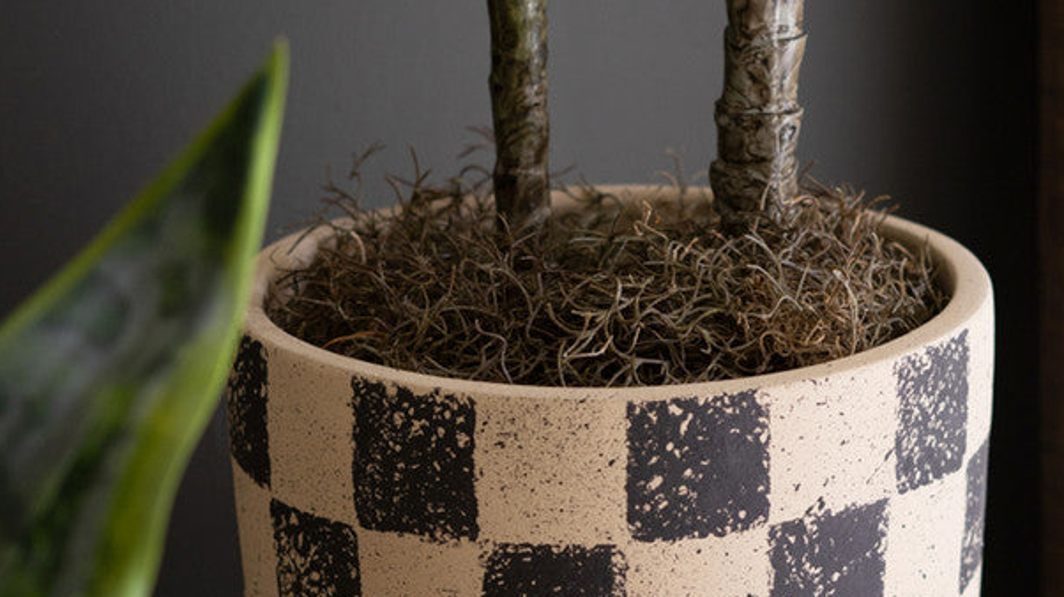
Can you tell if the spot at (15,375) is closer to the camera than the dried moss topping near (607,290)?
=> yep
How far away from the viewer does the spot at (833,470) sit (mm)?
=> 922mm
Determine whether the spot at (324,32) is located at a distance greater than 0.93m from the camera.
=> yep
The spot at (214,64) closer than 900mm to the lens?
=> nope
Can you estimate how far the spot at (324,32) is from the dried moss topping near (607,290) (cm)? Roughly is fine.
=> 33cm
